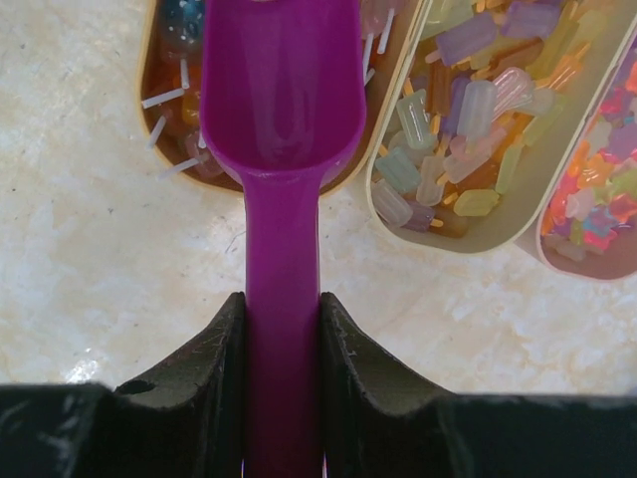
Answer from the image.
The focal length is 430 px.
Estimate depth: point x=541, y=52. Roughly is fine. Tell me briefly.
Point x=541, y=52 lies at roughly 8 in from the camera.
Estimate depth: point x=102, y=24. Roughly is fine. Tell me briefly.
Point x=102, y=24 lies at roughly 7 in from the camera.
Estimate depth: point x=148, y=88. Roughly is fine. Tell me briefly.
Point x=148, y=88 lies at roughly 7 in from the camera.
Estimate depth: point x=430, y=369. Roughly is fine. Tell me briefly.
Point x=430, y=369 lies at roughly 13 in from the camera.
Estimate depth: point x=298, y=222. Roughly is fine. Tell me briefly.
Point x=298, y=222 lies at roughly 5 in from the camera.
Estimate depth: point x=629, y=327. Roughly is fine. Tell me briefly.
Point x=629, y=327 lies at roughly 14 in from the camera.
